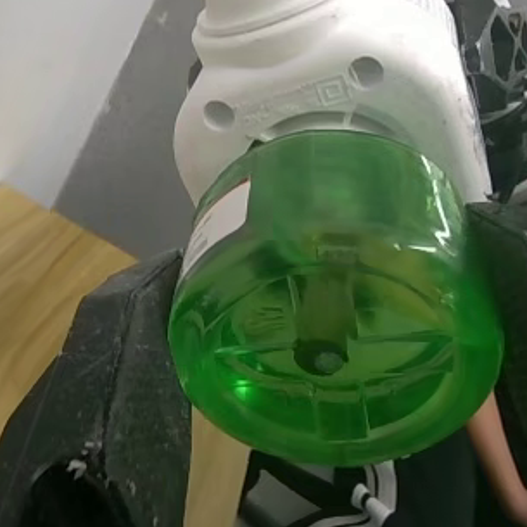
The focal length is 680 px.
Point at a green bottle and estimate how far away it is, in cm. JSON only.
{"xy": [336, 337], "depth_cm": 8.8}
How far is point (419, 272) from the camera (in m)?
0.08
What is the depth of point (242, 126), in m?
0.12
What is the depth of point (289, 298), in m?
0.09
